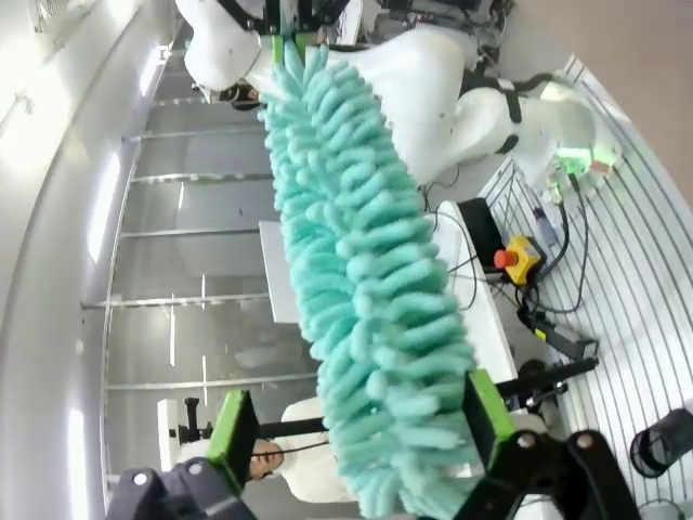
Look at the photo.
Q: Let me know the depth of point (x=251, y=213).
A: approximately 10.7 feet
Q: How far from the camera would you say point (x=80, y=410) is?
A: approximately 6.8 feet
Q: Could you check if point (x=515, y=181) is closer to the camera than 7 feet? Write 1 for yes and 0 for no.
A: 1
Q: the depth at point (x=535, y=316)?
A: approximately 2.5 feet
Q: Please tell me whether point (x=279, y=377) or point (x=255, y=206) is farther from the camera.
A: point (x=255, y=206)
